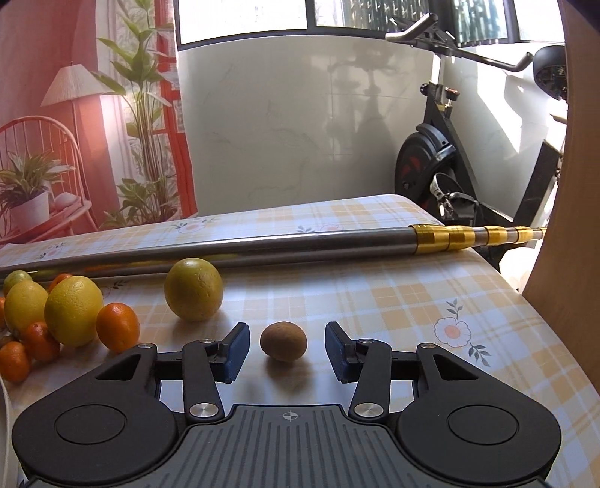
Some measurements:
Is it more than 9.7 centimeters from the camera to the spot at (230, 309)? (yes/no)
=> Yes
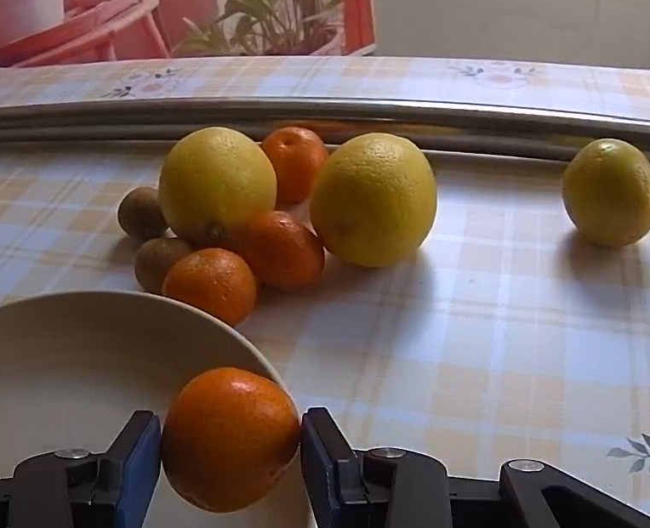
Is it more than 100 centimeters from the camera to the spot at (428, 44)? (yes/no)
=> Yes
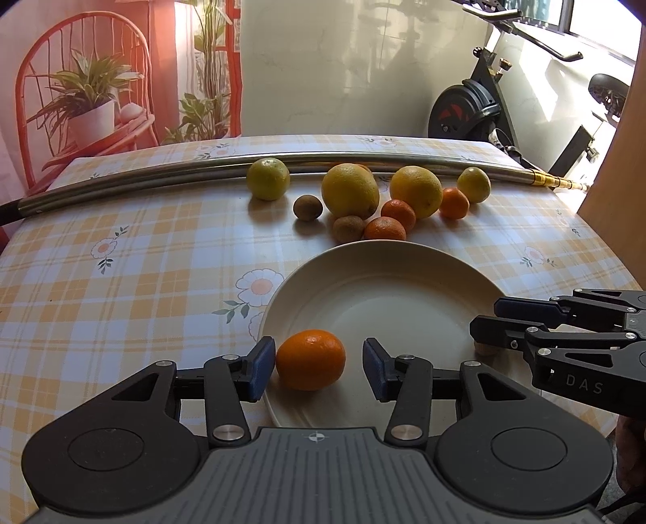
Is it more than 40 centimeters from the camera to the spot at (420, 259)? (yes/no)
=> No
